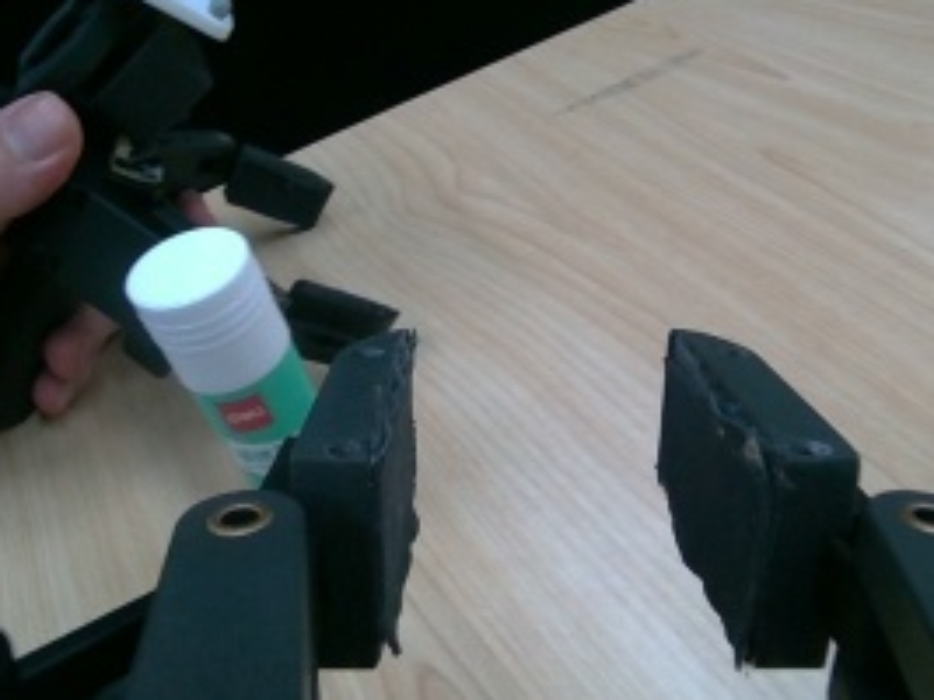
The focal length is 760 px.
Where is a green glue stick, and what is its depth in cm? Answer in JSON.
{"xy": [197, 288], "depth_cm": 14.9}
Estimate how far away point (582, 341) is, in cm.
25.3
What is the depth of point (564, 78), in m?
0.386
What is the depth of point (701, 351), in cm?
9.5
